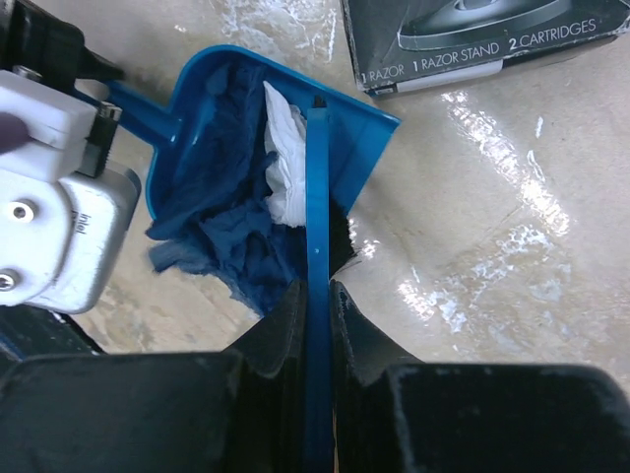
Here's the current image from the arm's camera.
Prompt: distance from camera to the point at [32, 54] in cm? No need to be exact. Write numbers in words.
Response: Twelve centimetres.

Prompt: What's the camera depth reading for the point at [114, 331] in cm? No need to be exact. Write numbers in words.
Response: Twenty-nine centimetres.

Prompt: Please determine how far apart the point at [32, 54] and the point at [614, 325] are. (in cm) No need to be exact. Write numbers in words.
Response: Twenty-nine centimetres.

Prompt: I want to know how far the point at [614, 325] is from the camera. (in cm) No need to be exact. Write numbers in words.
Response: Twenty-one centimetres.

